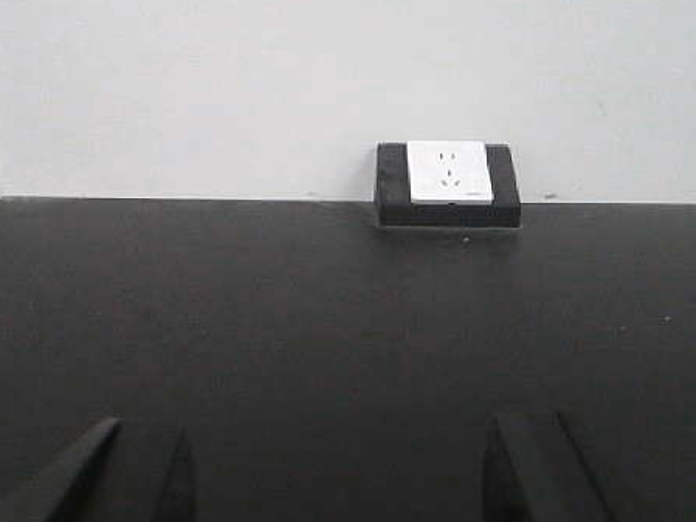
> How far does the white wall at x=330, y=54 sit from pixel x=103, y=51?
23.6 cm
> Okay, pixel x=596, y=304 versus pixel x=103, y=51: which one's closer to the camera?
Pixel x=596, y=304
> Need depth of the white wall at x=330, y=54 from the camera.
80.5 cm
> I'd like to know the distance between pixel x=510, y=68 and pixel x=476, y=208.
16.0 cm
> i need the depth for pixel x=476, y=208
78.1 cm
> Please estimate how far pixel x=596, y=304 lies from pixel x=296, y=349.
25.2 cm
